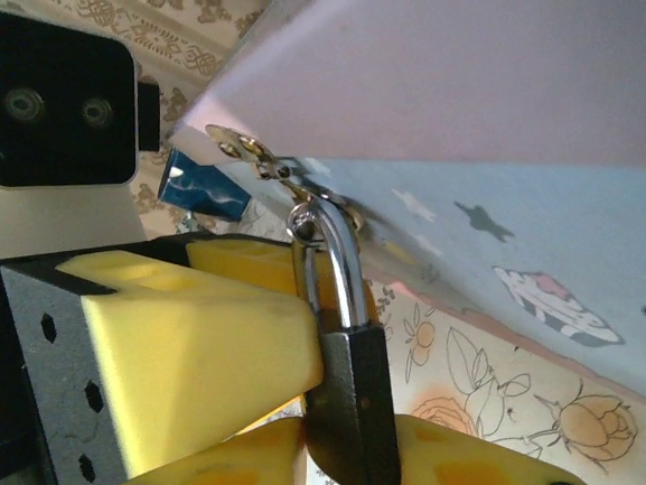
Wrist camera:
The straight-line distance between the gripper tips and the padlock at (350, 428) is 0.019 meters.
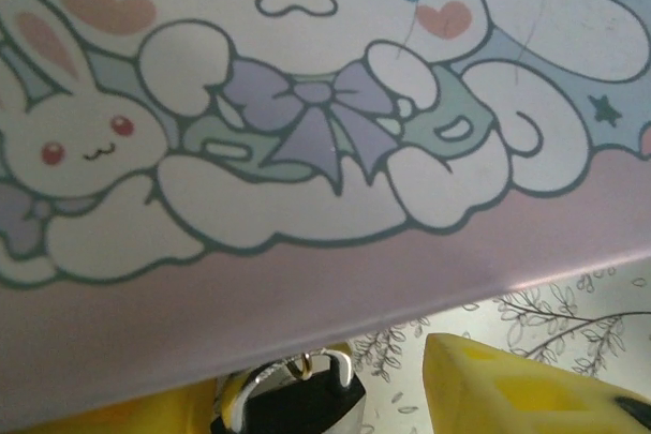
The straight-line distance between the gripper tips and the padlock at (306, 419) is 0.013 meters.
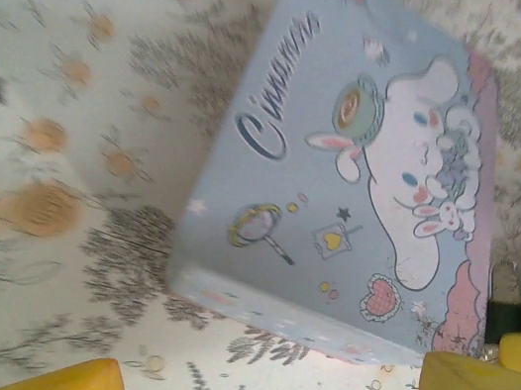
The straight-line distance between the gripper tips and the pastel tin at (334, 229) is 0.068 meters.
